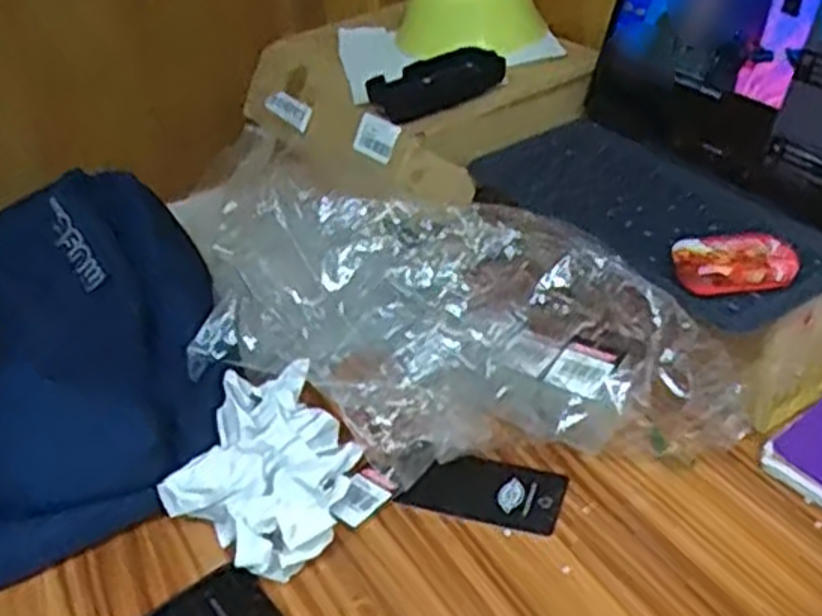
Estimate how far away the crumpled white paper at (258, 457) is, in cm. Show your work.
Edge pixels: (308, 362), (211, 523)
Actual size ~ 11.6 cm
Size in pixels = sqrt((308 - 211)**2 + (523 - 362)**2) = 188 px
Focal length ~ 930 px
Depth = focal length * actual size / size in pixels = 930 * 11.6 / 188 = 57.4 cm
